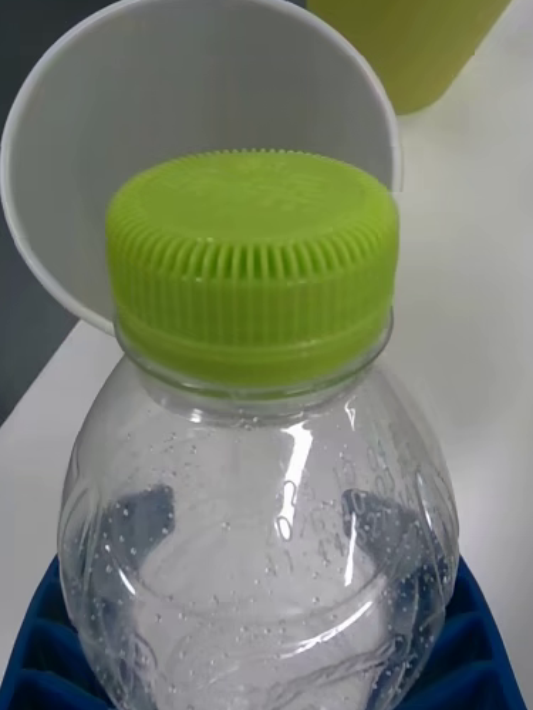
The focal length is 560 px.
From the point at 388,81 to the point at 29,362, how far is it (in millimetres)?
404

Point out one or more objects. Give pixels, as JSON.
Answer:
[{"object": "small clear plastic bottle", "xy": [266, 542]}, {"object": "lime-green screw cap", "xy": [255, 269]}]

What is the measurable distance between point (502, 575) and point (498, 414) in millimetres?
134

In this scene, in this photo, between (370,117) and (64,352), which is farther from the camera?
(64,352)

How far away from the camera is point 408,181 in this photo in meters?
0.536

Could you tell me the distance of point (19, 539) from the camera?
0.455 m

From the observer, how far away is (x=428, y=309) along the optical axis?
20.19 inches

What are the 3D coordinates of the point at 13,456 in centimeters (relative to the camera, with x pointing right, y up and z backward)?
(-21.2, -8.4, -46.8)

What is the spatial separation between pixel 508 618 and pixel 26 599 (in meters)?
0.391

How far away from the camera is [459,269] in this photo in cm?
52.1

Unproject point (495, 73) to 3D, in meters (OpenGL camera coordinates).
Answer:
(0.235, 0.289, -0.560)

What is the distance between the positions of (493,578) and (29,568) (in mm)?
381

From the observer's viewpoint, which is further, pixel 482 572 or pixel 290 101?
pixel 482 572

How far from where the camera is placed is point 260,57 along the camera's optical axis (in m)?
0.334

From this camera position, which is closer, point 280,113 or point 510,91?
point 280,113

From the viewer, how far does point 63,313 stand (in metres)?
0.497

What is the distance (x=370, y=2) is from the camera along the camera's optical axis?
1.314ft

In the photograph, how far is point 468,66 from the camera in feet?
1.839
